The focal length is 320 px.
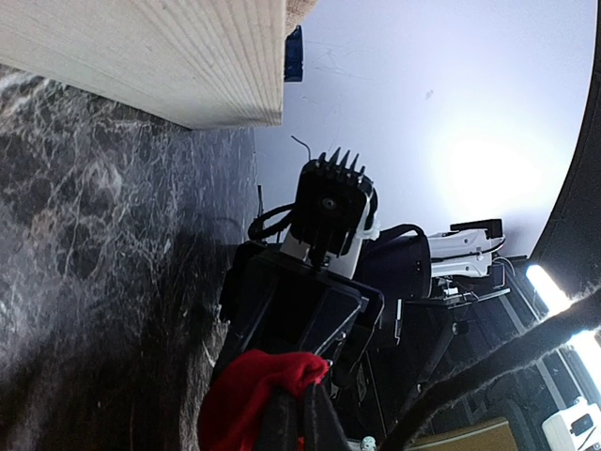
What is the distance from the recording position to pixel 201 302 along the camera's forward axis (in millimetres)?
190

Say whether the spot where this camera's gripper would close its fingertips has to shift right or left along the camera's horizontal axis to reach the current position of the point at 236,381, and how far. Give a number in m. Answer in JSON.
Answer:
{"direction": "left", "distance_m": 0.023}

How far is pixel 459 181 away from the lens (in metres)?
0.760

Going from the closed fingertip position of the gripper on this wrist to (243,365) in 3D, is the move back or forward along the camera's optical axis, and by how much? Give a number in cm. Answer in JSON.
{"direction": "forward", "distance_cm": 2.1}

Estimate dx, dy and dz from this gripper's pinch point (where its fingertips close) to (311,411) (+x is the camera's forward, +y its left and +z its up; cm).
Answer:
(-2.0, -0.3, 0.6)

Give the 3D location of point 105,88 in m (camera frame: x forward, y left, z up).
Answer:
(0.070, 0.049, 0.036)

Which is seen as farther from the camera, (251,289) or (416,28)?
(416,28)

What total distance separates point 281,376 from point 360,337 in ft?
0.415

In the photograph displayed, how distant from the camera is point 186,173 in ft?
0.560

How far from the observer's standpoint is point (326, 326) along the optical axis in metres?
0.153

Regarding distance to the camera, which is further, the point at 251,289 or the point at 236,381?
the point at 251,289

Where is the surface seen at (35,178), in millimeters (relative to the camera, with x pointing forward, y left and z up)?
(53, 55, 10)

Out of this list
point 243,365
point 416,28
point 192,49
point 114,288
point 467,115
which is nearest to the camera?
point 192,49

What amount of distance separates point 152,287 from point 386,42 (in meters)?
0.666

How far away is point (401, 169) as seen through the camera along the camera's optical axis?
74.0cm

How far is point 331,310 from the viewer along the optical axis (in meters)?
0.160

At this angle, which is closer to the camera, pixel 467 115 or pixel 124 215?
pixel 124 215

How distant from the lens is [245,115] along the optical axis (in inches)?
5.33

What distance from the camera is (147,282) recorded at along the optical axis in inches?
4.46

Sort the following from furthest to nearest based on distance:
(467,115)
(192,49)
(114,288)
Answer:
(467,115)
(114,288)
(192,49)

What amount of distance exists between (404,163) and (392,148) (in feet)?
0.163

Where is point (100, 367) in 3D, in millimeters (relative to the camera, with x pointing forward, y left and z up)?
(73, 54, -39)

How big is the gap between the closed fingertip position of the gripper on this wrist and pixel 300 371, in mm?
11

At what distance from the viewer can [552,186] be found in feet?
2.540

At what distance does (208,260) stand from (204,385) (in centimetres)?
8.4

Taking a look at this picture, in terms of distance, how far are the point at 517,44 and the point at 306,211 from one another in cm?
78.8

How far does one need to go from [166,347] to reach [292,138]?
0.620m
